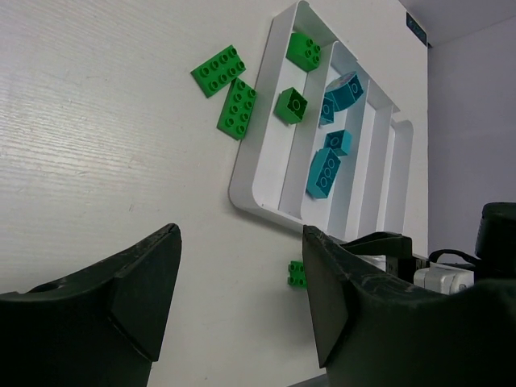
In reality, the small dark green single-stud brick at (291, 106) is 39 mm wide.
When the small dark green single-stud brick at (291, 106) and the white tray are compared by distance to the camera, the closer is the small dark green single-stud brick.
